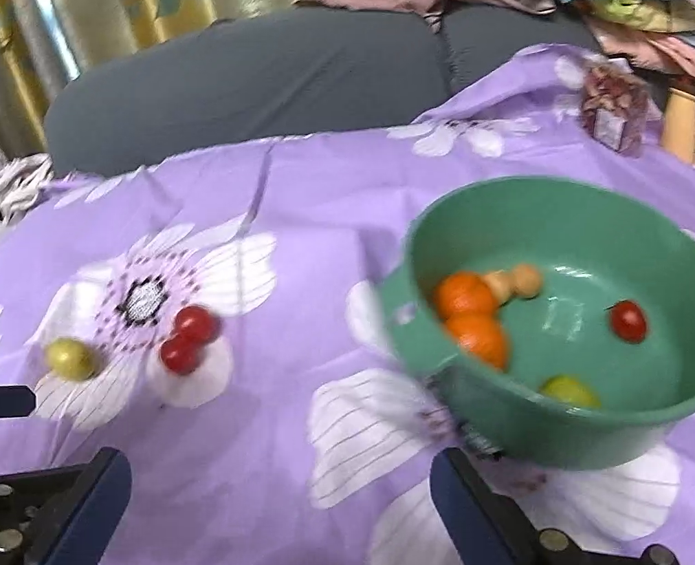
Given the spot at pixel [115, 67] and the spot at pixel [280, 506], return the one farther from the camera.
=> The spot at pixel [115, 67] is deeper.
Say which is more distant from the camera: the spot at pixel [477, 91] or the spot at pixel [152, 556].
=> The spot at pixel [477, 91] is further away.
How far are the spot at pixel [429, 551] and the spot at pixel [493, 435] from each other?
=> Estimated: 6.5 cm.
